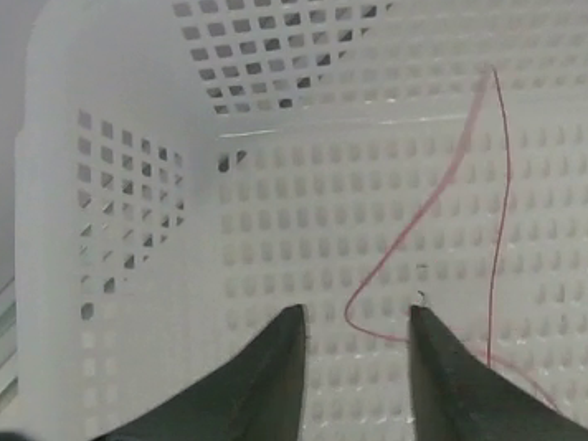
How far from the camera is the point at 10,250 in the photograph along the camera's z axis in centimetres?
34.9

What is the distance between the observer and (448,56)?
0.299 m

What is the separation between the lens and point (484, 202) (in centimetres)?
31.5

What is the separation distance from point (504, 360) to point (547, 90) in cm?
13.8

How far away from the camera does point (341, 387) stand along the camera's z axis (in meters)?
0.309

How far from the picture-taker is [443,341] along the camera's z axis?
0.116 meters

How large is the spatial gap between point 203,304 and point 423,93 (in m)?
0.151

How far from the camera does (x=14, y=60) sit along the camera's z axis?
258mm

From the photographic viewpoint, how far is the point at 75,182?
0.244m

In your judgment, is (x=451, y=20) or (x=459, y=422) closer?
(x=459, y=422)

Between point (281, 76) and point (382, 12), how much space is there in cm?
5.9

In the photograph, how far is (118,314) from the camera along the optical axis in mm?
263

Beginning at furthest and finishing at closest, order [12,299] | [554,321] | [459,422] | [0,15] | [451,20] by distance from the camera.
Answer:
[12,299] → [554,321] → [451,20] → [0,15] → [459,422]

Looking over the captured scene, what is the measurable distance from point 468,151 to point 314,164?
7.8 cm

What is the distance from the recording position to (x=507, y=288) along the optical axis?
12.08 inches

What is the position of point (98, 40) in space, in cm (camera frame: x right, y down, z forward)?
(-7.2, -6.7, 25.3)

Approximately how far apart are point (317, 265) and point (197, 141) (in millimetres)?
85

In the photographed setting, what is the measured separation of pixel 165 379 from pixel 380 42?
0.585 ft

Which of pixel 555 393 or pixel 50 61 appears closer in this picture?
pixel 50 61

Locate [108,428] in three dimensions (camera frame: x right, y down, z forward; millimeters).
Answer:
(-69, 78, 246)

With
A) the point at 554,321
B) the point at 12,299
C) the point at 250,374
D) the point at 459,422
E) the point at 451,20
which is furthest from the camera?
the point at 12,299

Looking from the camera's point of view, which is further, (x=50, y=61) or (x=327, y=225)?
(x=327, y=225)

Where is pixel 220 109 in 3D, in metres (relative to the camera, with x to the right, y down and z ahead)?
(-0.035, -0.054, 0.328)
